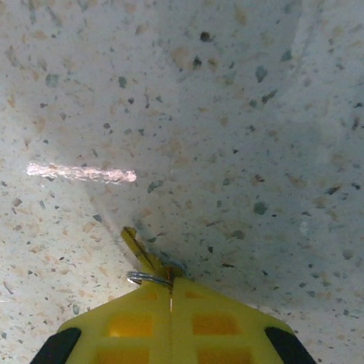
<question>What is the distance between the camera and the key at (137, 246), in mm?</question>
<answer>Its depth is about 89 mm.</answer>
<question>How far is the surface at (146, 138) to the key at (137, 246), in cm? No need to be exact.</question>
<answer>3 cm</answer>
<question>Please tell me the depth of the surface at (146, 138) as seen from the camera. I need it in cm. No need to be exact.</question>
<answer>Somewhere near 8 cm.</answer>
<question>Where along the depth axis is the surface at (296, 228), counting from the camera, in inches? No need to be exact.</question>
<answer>It's 3 in away.</answer>
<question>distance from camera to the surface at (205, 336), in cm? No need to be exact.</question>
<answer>6 cm, roughly.</answer>
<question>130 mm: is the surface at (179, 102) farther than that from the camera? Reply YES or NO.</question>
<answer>NO.</answer>
